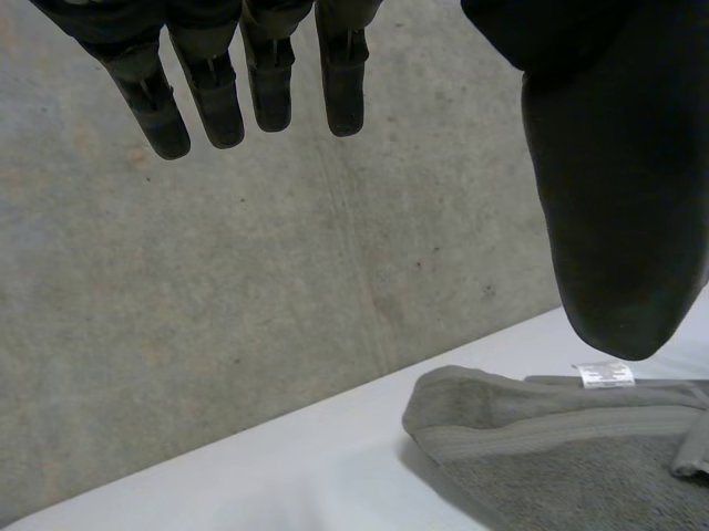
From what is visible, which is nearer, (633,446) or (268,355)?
(633,446)

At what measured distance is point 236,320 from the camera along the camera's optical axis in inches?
24.37

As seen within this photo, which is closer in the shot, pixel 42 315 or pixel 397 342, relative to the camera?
pixel 42 315

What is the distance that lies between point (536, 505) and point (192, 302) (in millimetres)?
476

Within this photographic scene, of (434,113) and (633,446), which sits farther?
(434,113)

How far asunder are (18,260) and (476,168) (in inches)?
26.15

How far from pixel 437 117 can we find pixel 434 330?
342mm

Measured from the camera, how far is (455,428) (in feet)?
1.268

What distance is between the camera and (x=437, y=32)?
2.238 ft

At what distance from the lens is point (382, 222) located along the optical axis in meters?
0.675

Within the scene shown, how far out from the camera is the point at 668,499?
0.901 feet

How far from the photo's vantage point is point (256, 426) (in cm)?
63.2

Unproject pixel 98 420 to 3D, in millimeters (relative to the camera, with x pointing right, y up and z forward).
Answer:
(-344, -203, 576)

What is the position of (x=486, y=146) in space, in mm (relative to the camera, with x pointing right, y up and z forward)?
(218, 204, 720)

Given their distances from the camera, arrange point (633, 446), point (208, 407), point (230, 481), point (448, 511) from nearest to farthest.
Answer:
point (633, 446)
point (448, 511)
point (230, 481)
point (208, 407)

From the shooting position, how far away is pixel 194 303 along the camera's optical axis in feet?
1.970

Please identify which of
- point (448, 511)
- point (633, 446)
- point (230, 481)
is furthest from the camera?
point (230, 481)

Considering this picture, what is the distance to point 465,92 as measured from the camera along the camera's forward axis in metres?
0.703

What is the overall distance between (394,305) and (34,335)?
0.492m

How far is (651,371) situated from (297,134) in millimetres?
550

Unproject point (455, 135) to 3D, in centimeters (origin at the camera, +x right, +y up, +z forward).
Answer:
(16.2, 21.7, 70.2)

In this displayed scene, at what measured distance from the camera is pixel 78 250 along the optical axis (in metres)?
0.555

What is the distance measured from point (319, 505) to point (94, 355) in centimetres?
35.7
